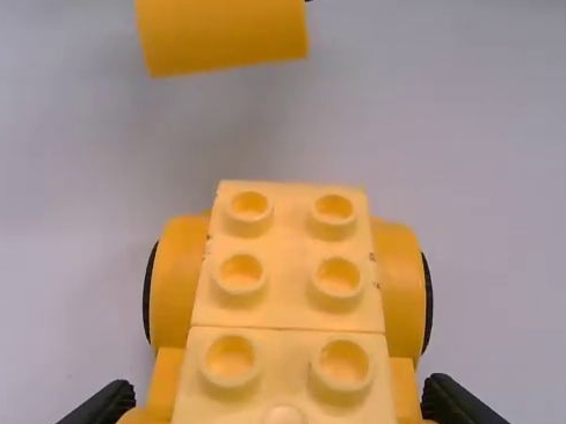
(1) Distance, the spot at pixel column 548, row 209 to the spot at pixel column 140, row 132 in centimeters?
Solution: Straight line: 15 centimeters.
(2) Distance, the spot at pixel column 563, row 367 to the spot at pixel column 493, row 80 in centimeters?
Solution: Straight line: 15 centimeters.
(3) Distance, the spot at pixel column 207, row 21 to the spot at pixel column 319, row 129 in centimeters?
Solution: Straight line: 10 centimeters.
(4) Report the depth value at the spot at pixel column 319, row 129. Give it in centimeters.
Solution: Roughly 18 centimeters from the viewpoint.
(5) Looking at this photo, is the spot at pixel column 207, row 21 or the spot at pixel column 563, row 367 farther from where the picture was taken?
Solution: The spot at pixel column 563, row 367 is the more distant one.
